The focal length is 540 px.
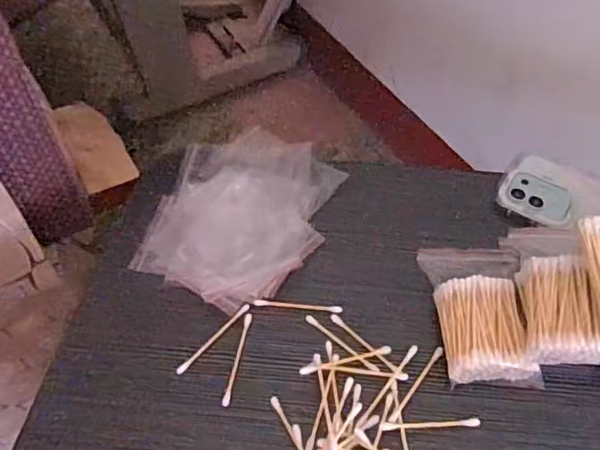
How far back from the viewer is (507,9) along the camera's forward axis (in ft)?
2.69

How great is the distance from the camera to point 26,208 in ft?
1.77

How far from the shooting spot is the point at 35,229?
1.830 ft

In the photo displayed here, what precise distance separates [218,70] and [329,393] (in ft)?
3.46

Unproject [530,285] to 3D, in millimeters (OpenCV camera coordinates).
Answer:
(166, 43, 376)

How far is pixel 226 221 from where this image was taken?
0.49m

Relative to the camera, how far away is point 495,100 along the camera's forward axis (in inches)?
35.17

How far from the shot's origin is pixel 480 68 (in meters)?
0.90

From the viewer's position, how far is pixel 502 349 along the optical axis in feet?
1.23

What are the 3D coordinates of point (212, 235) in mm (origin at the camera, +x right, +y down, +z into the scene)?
(-72, 8, 478)

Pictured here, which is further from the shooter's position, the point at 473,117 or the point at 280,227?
the point at 473,117

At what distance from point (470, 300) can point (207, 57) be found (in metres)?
1.17

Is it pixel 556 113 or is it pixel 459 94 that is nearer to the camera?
pixel 556 113

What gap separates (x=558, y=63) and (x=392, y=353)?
0.58 meters

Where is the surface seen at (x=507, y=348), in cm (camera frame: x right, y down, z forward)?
(14.7, 8.7, 37.5)

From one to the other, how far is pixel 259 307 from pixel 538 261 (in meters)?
0.22

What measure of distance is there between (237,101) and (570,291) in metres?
1.09

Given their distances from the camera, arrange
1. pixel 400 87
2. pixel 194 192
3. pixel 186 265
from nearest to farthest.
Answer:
1. pixel 186 265
2. pixel 194 192
3. pixel 400 87

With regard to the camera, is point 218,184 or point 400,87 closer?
point 218,184

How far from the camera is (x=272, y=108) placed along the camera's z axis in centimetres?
131.6

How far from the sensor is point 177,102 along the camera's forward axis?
127.3cm

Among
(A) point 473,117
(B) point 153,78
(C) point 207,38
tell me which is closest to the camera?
(A) point 473,117

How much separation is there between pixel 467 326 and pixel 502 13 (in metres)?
0.65
